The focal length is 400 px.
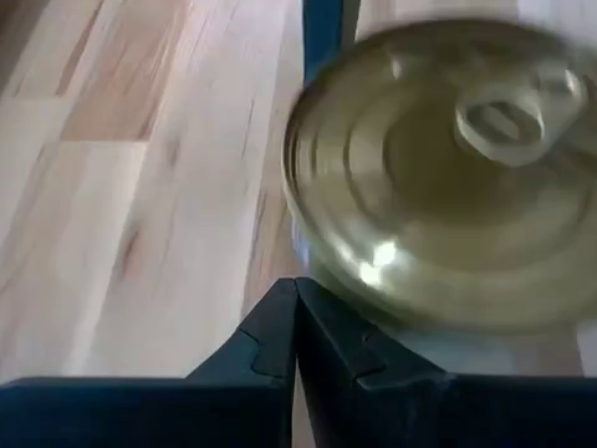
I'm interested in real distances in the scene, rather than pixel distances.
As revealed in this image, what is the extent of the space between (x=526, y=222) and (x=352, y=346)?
49 millimetres

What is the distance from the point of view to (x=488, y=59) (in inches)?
4.04

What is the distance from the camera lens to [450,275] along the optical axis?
86mm

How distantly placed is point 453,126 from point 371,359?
0.199ft

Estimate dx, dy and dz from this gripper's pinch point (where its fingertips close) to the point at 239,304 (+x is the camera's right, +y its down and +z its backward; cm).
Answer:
(-1.7, 0.3, -0.6)

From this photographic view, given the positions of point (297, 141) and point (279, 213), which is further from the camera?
point (279, 213)

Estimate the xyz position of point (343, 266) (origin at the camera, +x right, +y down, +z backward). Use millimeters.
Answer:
(10, 9, -88)

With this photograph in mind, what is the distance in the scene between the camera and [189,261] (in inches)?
4.83

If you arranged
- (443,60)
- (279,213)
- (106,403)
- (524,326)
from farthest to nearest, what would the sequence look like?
1. (279,213)
2. (443,60)
3. (524,326)
4. (106,403)

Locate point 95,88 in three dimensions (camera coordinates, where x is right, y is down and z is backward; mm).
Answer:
(-83, -55, -158)

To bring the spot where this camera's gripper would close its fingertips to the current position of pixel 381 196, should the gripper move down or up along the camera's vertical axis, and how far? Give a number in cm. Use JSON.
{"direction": "up", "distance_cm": 2.6}

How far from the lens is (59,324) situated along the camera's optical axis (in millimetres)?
116

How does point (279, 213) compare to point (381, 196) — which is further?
point (279, 213)

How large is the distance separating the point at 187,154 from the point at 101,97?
0.050m

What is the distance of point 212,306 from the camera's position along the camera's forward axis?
4.58 inches

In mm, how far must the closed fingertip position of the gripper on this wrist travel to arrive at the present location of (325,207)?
30

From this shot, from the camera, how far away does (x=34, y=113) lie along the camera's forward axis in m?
0.154

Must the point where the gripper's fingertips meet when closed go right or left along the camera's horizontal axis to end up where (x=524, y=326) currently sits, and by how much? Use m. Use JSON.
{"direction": "right", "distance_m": 0.044}

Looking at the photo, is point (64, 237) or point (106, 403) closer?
point (106, 403)

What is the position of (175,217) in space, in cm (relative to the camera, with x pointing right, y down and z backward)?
(-4.1, -0.2, -13.0)

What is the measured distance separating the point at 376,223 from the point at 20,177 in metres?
0.132

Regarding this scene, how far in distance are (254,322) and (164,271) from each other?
57 mm

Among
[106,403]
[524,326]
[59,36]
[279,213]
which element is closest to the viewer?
[106,403]

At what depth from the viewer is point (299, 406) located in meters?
0.104

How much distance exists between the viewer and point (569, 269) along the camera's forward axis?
0.085 metres

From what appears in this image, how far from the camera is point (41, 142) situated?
0.484 feet

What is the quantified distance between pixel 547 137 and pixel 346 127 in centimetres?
4.4
